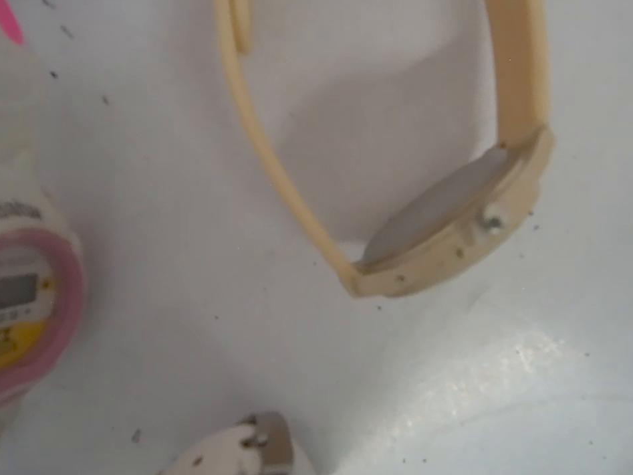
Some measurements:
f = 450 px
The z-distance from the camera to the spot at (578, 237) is 9 centimetres.
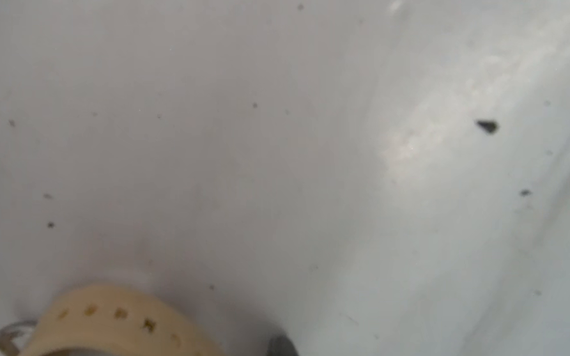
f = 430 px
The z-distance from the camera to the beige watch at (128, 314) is 8 centimetres.
